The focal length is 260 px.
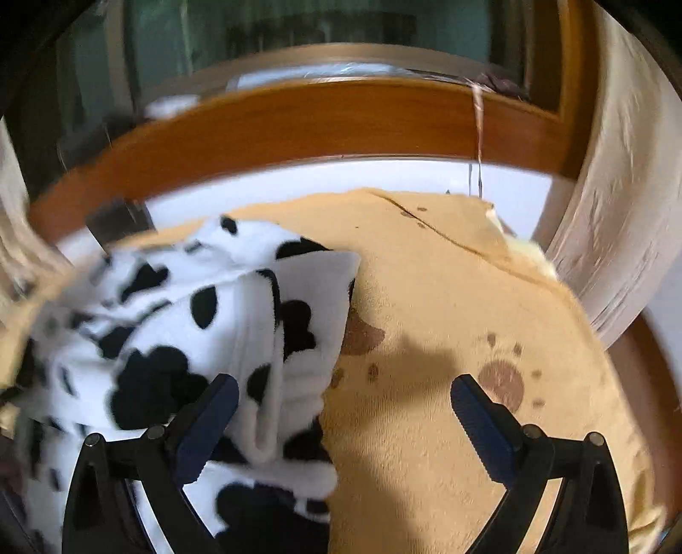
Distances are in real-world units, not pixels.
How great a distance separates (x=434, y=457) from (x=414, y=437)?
0.02 meters

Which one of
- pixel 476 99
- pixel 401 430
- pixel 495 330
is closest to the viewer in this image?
pixel 401 430

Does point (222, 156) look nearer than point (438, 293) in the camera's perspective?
No

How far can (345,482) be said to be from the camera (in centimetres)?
12.8

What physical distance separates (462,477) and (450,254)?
0.678 feet

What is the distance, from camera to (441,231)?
0.27 metres

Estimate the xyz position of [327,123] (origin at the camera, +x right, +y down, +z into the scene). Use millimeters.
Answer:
(-19, -210, 267)

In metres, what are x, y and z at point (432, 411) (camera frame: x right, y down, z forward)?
(0.058, 0.074, 0.154)

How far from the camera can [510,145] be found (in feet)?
0.94

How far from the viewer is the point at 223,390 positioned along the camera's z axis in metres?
0.09

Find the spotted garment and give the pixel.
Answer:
[179,341]

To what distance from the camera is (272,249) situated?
0.24 m

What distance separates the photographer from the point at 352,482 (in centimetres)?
12.8

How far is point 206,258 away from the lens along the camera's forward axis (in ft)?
0.81

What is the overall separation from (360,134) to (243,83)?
0.18 m

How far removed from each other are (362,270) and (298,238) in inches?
2.74

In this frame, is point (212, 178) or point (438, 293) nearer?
point (438, 293)

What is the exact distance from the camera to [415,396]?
162 mm
